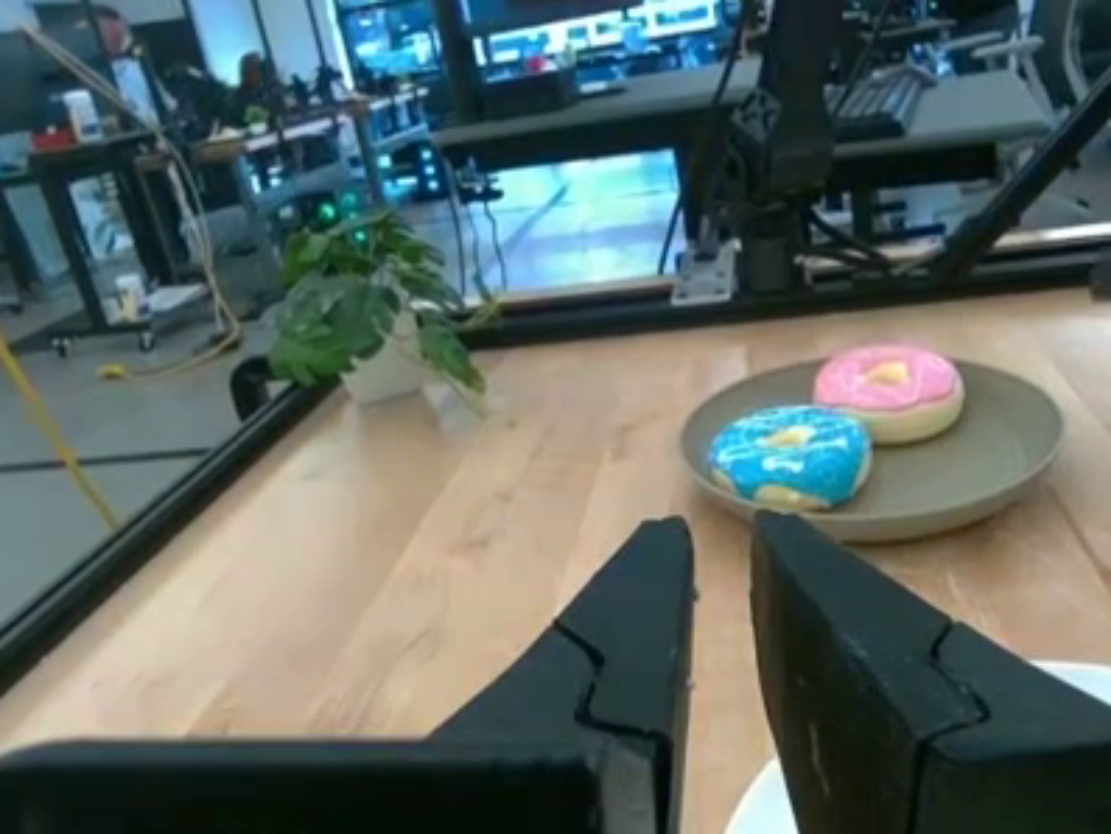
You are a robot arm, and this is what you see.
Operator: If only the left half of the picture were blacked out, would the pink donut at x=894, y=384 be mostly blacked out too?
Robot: no
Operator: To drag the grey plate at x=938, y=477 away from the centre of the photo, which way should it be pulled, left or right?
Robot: right
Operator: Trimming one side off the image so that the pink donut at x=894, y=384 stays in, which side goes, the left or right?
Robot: left
